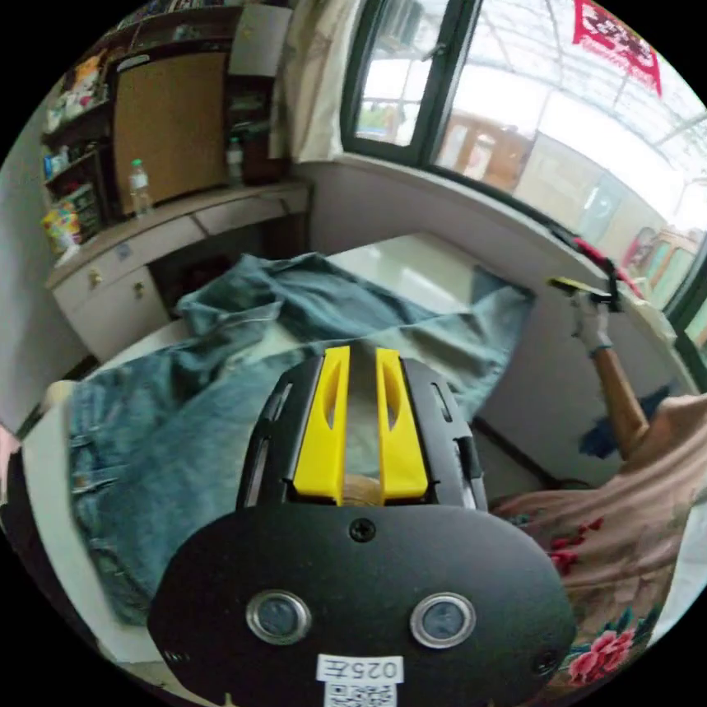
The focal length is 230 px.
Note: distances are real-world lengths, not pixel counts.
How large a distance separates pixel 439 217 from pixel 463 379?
69.1 centimetres

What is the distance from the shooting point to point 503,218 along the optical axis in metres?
0.574

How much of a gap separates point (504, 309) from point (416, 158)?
3.053 feet

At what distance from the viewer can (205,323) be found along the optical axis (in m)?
0.338

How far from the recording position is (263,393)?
28.1 cm

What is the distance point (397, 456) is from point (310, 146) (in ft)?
3.762

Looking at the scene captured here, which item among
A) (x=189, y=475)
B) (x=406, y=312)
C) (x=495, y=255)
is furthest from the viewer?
(x=495, y=255)

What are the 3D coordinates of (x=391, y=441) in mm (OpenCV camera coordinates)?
(12, 30, 73)

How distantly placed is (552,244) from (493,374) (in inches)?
21.79

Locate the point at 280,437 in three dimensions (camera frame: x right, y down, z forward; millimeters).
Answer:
(-26, 29, 75)

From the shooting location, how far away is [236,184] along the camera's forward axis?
2.823ft

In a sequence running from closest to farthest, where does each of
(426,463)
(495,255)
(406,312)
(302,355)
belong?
(426,463), (302,355), (406,312), (495,255)

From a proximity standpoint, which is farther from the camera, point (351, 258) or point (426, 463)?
point (351, 258)

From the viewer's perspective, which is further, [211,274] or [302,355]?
[211,274]

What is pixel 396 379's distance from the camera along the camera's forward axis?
9.7 centimetres

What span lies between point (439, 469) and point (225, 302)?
454mm

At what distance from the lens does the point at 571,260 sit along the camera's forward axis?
18.86 inches

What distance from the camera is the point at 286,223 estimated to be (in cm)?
121.3

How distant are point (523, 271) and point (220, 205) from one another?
1.226 m

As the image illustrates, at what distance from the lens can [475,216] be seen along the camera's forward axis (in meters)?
0.642

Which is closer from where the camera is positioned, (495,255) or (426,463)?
(426,463)

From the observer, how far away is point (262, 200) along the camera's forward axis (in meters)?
0.908

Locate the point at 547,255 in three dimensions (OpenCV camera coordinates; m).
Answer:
(0.625, -0.320, 0.535)
